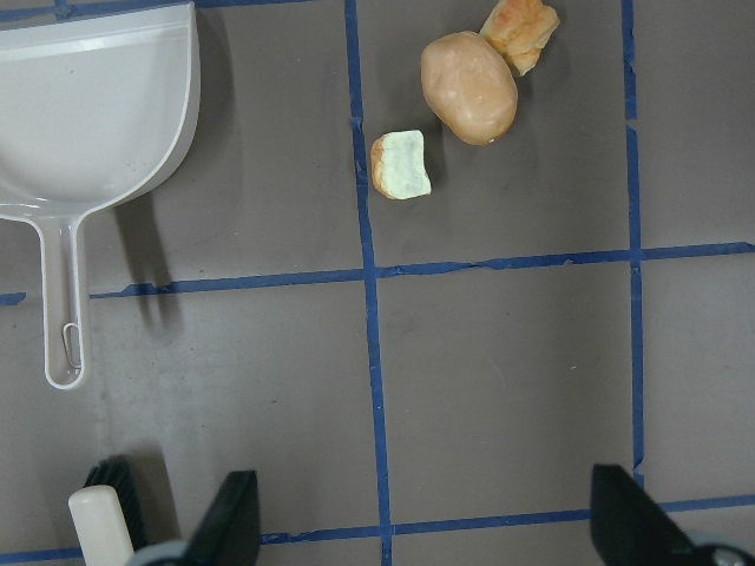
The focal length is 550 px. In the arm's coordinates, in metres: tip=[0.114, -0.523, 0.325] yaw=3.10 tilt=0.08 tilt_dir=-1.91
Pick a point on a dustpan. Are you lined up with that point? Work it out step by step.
Dustpan: pixel (100, 91)
Where the gripper would land: (386, 336)
Error right in the image ≈ -0.236 m
Error up in the image ≈ 0.215 m
Image right, in the arm's axes = (cos(yaw), sin(yaw)) = (cos(3.10), sin(3.10)) = (-0.999, 0.042)
Image up, in the arm's axes = (-sin(yaw), cos(yaw)) = (-0.042, -0.999)
Move = error right × image right + error up × image up = -0.236 × (-0.999, 0.042) + 0.215 × (-0.042, -0.999) = (0.227, -0.225) m
Target = tip + move = (0.114, -0.523) + (0.227, -0.225) = (0.341, -0.748) m
Length of the move = √(0.227² + (-0.225)²) = 0.320 m
Lined up (within 0.02 m)? 0.320 ≥ 0.02, so no
